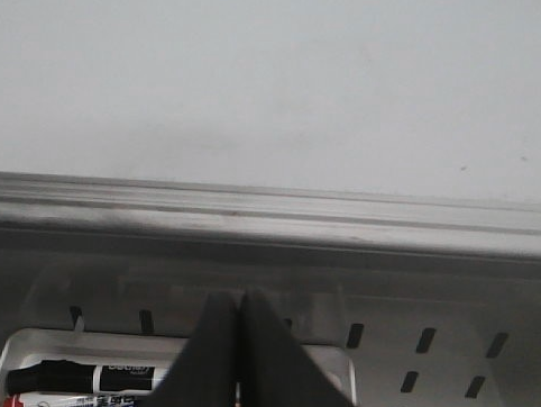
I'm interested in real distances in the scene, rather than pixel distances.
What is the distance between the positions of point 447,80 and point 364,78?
0.03m

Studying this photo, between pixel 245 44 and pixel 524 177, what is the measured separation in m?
0.11

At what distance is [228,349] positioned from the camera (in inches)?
3.53

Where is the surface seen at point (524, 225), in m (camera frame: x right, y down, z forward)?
(0.089, 0.008, 0.200)

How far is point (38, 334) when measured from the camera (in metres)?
0.33

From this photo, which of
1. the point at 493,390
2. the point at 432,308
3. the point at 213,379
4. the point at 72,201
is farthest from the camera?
the point at 493,390

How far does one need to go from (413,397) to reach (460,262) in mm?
183

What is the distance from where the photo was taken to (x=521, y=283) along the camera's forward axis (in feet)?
0.70

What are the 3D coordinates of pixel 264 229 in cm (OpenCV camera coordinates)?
(-0.2, 0.9, 19.6)

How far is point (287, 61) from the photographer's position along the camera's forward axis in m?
0.20

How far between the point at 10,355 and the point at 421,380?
0.793 feet

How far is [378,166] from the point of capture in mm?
202

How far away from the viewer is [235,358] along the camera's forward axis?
3.59 inches

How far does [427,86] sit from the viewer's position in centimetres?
20.2

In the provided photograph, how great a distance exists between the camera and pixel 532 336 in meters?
0.31

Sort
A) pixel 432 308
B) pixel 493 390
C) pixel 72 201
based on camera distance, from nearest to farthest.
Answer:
pixel 72 201 → pixel 432 308 → pixel 493 390

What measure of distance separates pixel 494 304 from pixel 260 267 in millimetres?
141

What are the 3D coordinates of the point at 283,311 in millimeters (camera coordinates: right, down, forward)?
(7, 59, 302)

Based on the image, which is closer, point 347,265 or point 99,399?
point 347,265

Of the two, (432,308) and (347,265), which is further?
(432,308)

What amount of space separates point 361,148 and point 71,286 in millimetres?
182

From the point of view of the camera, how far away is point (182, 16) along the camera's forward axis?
0.20m

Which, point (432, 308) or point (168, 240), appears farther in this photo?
point (432, 308)
